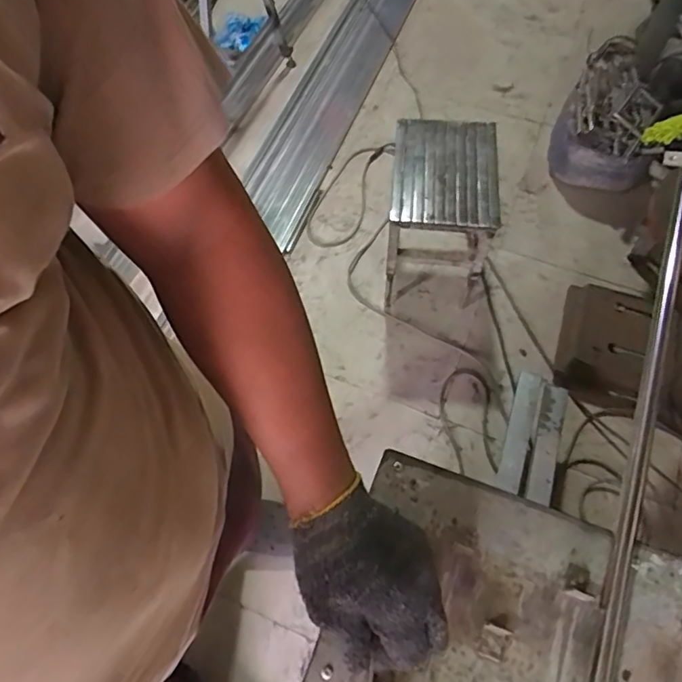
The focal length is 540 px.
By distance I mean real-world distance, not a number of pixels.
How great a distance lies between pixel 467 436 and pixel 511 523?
3.072 ft

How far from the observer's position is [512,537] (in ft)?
1.563

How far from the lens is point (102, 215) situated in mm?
359

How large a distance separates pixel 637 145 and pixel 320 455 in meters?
1.410

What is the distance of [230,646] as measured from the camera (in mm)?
1224

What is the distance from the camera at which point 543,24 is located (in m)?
1.906

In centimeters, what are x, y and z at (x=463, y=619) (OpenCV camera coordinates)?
(10.2, 23.1, 45.3)

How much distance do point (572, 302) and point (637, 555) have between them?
1.076 m

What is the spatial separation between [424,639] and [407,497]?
128mm

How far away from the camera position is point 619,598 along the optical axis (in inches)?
18.02

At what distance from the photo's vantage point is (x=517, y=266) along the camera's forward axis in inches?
64.72

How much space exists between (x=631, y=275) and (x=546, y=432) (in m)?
0.655

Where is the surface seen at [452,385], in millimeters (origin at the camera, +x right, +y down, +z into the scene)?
(299, 118, 1449)

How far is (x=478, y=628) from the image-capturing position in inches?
17.72

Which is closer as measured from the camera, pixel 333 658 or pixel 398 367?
pixel 333 658

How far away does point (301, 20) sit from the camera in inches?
86.64

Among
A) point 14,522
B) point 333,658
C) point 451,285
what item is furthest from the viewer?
point 451,285

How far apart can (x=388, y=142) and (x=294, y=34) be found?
73.0 cm

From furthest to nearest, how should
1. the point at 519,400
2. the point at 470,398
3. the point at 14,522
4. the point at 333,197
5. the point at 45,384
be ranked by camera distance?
1. the point at 333,197
2. the point at 470,398
3. the point at 519,400
4. the point at 45,384
5. the point at 14,522

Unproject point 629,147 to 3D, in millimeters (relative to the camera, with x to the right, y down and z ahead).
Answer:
(790, -530, 1466)

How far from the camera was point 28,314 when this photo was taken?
25.1 centimetres

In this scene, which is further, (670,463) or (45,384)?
(670,463)

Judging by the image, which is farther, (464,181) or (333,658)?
(464,181)
